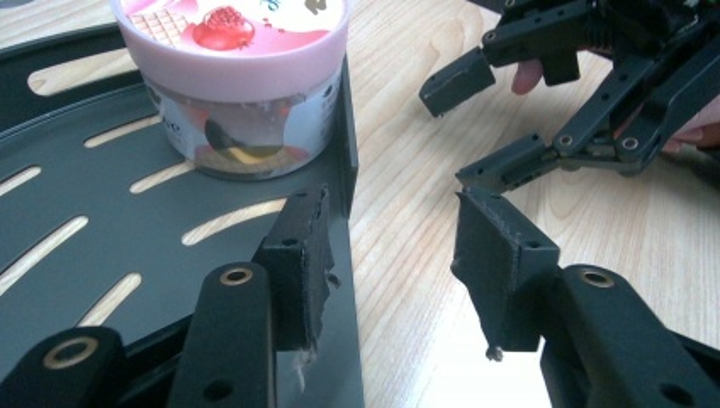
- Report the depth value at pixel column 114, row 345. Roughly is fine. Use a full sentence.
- Pixel column 114, row 345 appears at a camera distance of 0.06 metres.
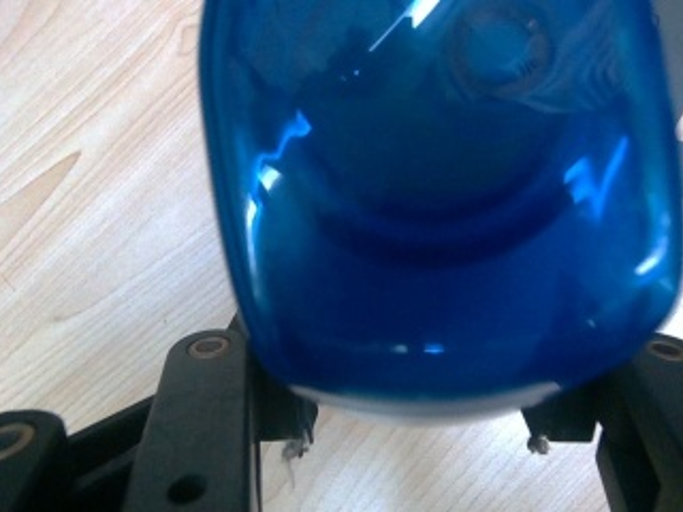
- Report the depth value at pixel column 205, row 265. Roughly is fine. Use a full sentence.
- Pixel column 205, row 265 appears at a camera distance of 0.20 metres.
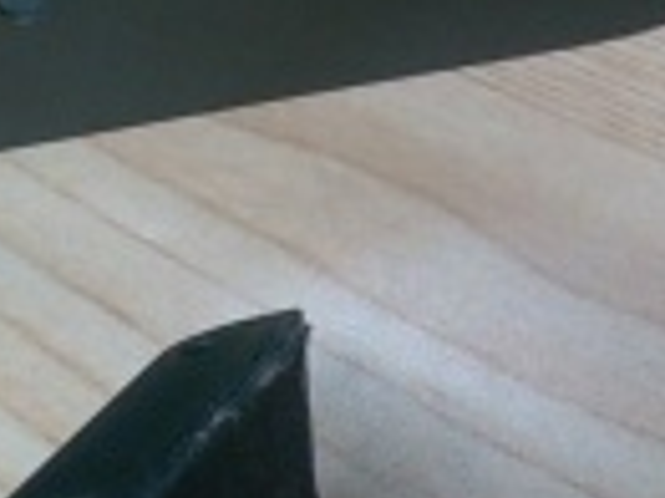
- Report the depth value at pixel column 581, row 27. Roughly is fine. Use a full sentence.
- Pixel column 581, row 27 appears at a camera distance of 0.13 metres.
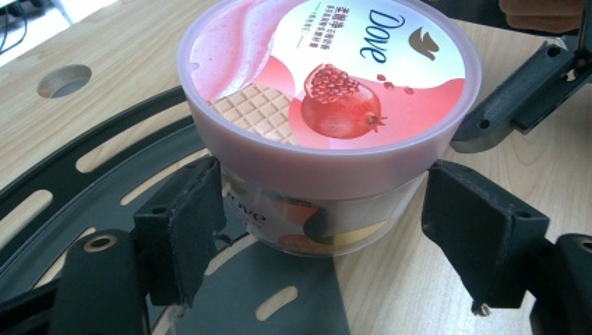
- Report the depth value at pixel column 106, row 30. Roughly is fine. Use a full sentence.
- Pixel column 106, row 30 appears at a camera distance of 0.34 metres.
